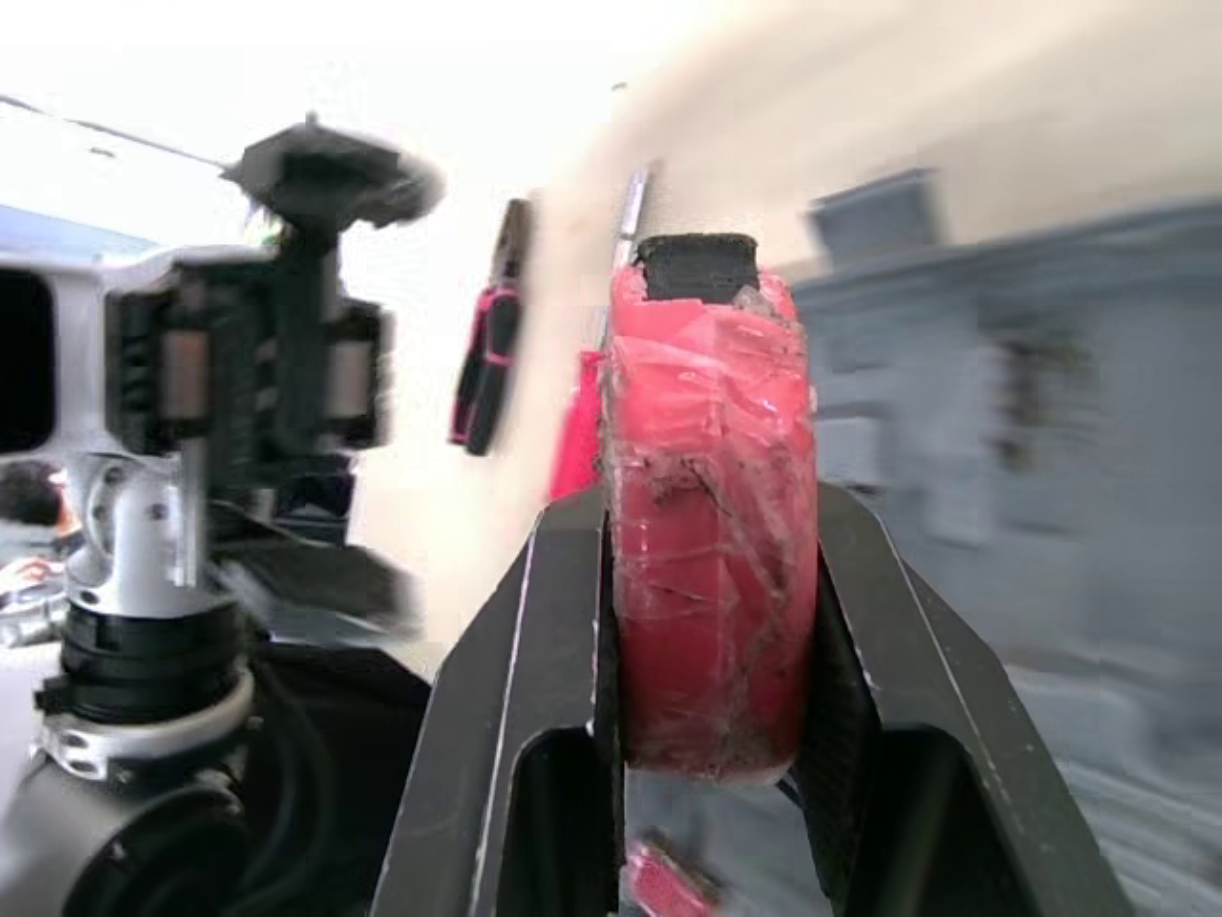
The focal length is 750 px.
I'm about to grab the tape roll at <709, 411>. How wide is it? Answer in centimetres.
1.8 cm
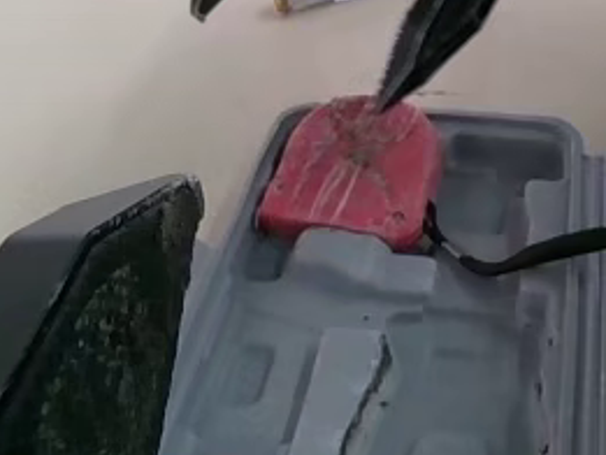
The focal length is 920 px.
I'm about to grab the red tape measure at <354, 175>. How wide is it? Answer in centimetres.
5.7 cm
